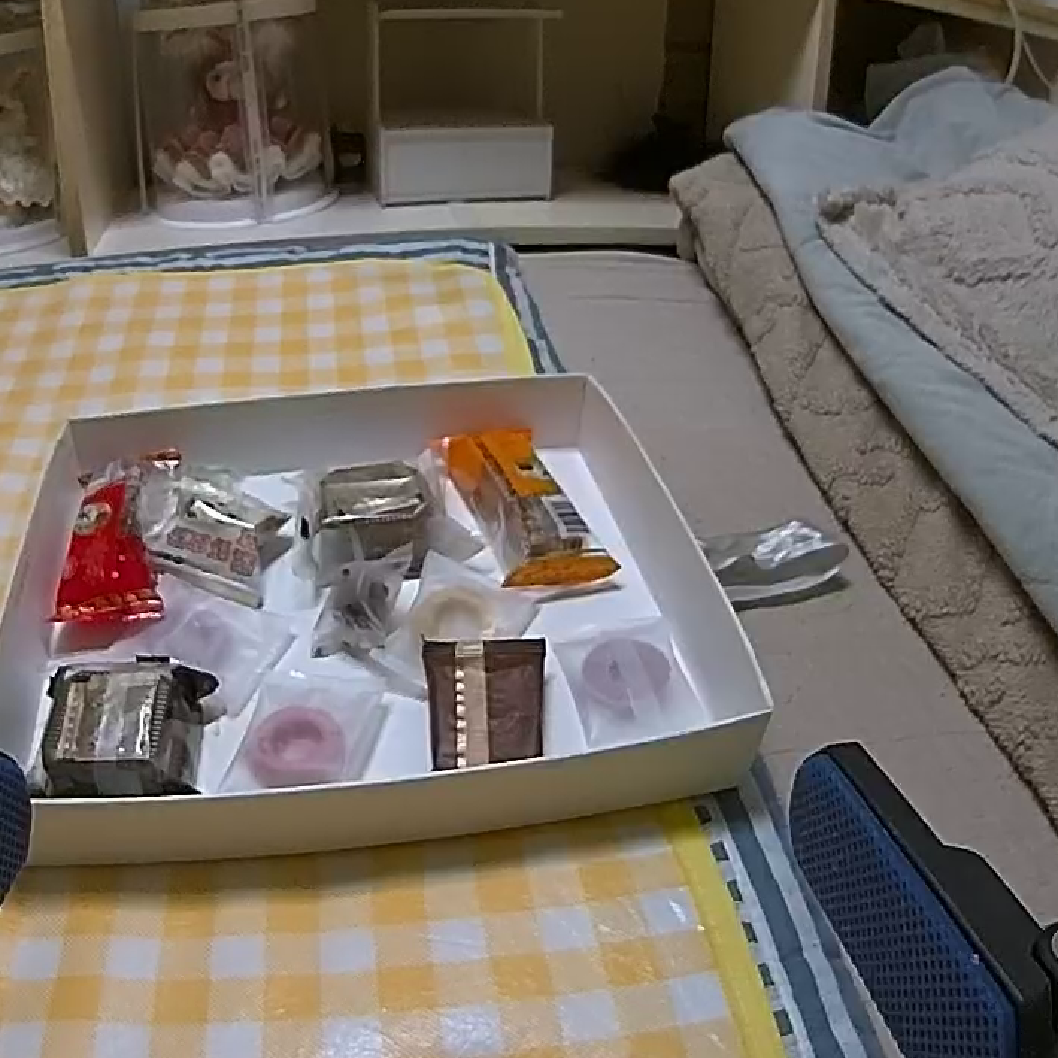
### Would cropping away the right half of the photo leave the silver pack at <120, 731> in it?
yes

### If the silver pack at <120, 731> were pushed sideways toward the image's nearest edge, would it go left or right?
left

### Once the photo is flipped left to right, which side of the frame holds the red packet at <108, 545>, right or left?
right

